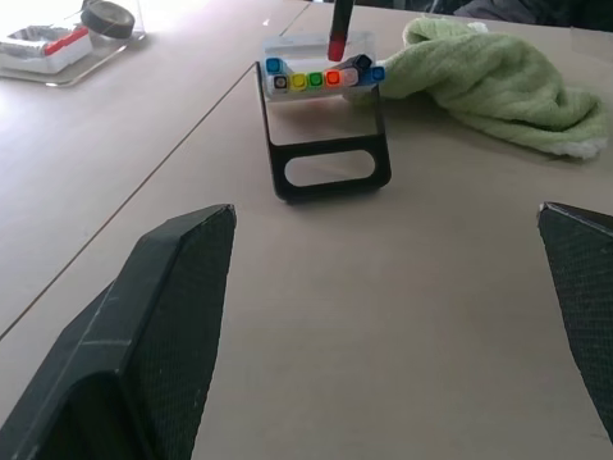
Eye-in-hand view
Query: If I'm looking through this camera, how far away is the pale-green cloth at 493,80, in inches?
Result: ~15.1 inches
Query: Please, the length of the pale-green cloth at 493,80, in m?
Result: ~0.159 metres
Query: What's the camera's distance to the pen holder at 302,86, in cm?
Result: ~29.3 centimetres
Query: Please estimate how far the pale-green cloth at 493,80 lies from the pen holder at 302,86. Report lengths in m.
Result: ~0.166 metres
